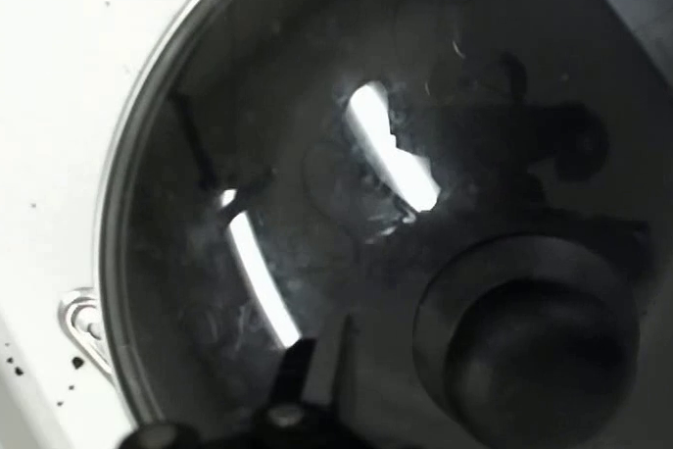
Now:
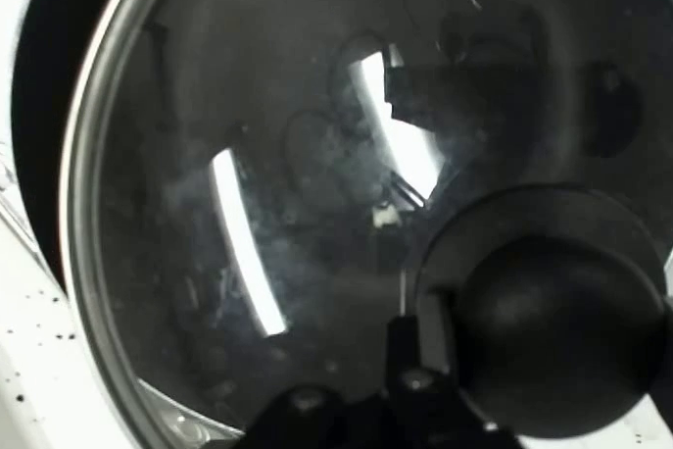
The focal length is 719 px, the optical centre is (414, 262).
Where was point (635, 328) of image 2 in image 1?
moved
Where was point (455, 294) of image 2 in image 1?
moved
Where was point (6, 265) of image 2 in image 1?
[103, 417]
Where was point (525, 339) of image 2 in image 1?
moved
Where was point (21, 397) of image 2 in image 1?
out of view
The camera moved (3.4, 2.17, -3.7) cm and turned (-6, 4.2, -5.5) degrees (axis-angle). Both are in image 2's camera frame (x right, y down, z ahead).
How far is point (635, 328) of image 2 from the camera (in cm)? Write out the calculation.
Match in image 1: it moved, so can't triangulate
Estimated depth ≈ 15.0 cm
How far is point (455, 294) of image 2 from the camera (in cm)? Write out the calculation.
Match in image 1: it moved, so can't triangulate
Estimated depth ≈ 16.1 cm
